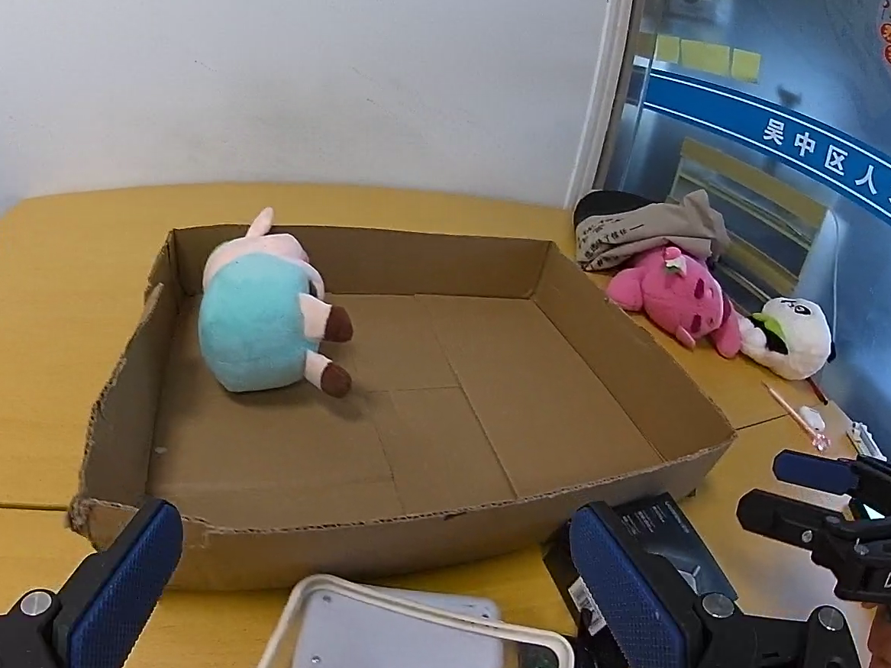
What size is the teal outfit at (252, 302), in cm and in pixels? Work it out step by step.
Real span ≈ 10.3 cm
Endpoints: (245, 255), (266, 389)
Apparent span = √((266 - 245)² + (389 - 255)²) = 136 px
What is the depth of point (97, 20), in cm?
58.8
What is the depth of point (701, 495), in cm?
33.9
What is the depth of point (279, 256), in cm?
35.8
